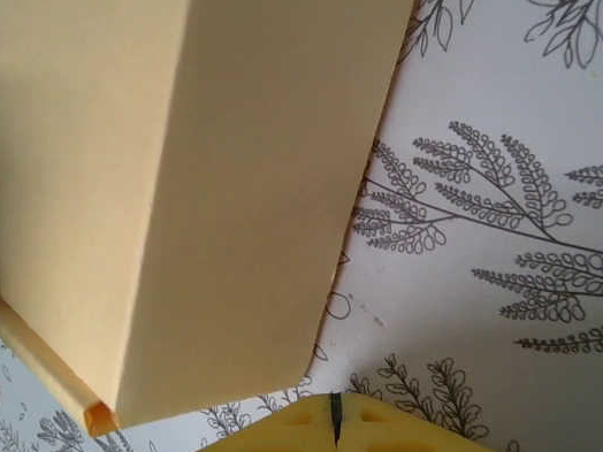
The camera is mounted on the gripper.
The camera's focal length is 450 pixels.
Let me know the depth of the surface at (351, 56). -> 7.6 cm
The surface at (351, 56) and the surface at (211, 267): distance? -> 4.2 cm
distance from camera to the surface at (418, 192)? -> 8.3 cm
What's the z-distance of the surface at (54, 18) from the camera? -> 7.6 cm
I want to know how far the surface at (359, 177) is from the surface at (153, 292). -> 4.3 cm
